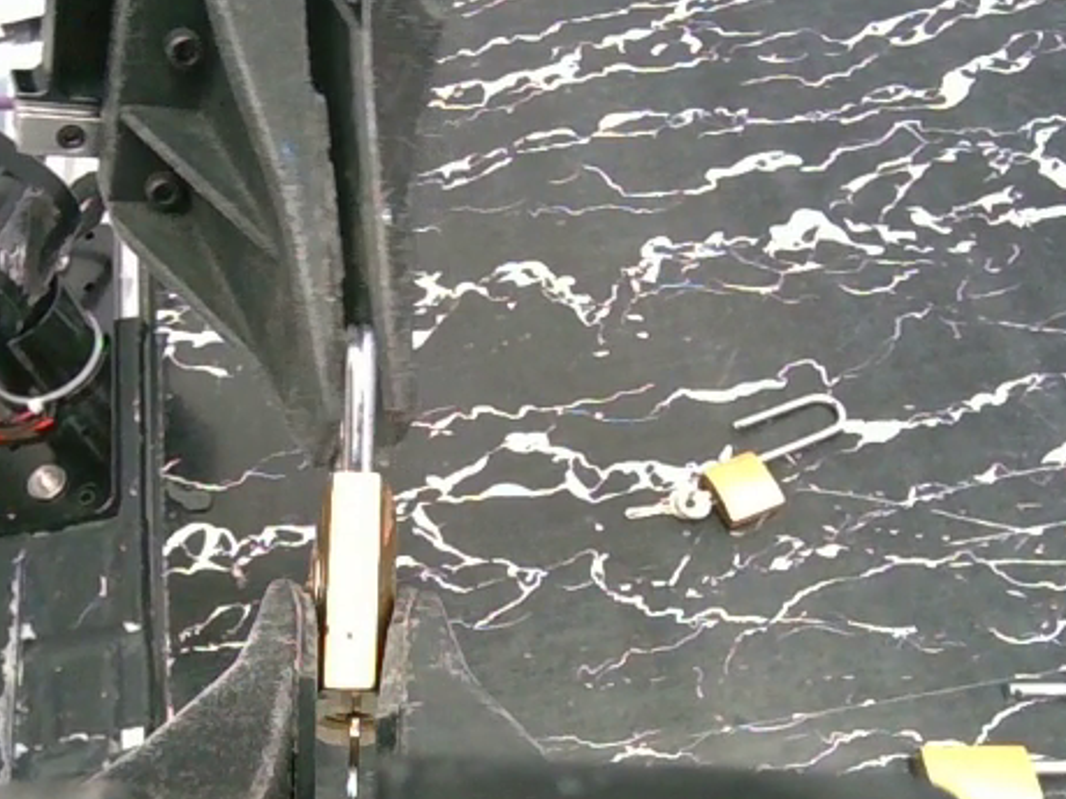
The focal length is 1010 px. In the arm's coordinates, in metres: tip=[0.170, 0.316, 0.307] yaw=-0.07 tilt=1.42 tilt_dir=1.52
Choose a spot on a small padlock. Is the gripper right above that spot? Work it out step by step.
Small padlock: pixel (738, 480)
Going straight down, the gripper lands at: (363, 610)
Offset right in the image: about 0.122 m
Offset up in the image: about 0.176 m
Image right, in the arm's axes = (cos(yaw), sin(yaw)) = (cos(-0.07), sin(-0.07)) = (0.998, -0.070)
Image up, in the arm's axes = (-sin(yaw), cos(yaw)) = (0.070, 0.998)
Move = offset right * image right + offset up * image up = 0.122 * (0.998, -0.070) + 0.176 * (0.070, 0.998) = (0.134, 0.167) m
Target = tip + move = (0.170, 0.316) + (0.134, 0.167) = (0.304, 0.483) m
Distance to move = sqrt(0.134^2 + 0.167^2) = 0.214 m
Lined up (within 0.02 m)? 0.214 >= 0.02, so no
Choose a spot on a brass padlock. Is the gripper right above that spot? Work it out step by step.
Brass padlock: pixel (983, 772)
Going straight down, the gripper lands at: (363, 610)
Offset right in the image: about 0.191 m
Offset up in the image: about 0.039 m, after correcting for the viewing angle (in raw pixels, the point is below the landing spot)
Image right, in the arm's axes = (cos(yaw), sin(yaw)) = (cos(-0.07), sin(-0.07)) = (0.998, -0.070)
Image up, in the arm's axes = (-sin(yaw), cos(yaw)) = (0.070, 0.998)
Move = offset right * image right + offset up * image up = 0.191 * (0.998, -0.070) + 0.039 * (0.070, 0.998) = (0.193, 0.026) m
Target = tip + move = (0.170, 0.316) + (0.193, 0.026) = (0.363, 0.342) m
Distance to move = sqrt(0.193^2 + 0.026^2) = 0.195 m
Lined up (within 0.02 m)? 0.195 >= 0.02, so no
